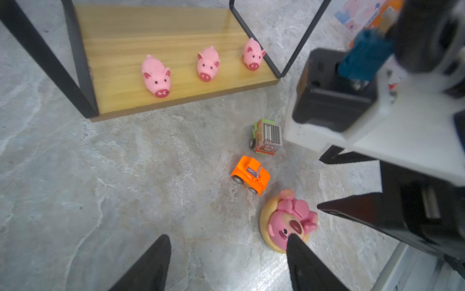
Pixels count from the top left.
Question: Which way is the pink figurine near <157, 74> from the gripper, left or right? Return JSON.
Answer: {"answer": "left"}

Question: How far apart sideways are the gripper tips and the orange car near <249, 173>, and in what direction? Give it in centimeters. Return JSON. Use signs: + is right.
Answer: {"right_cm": 2.6}

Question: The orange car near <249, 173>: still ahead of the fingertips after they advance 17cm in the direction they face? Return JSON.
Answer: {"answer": false}

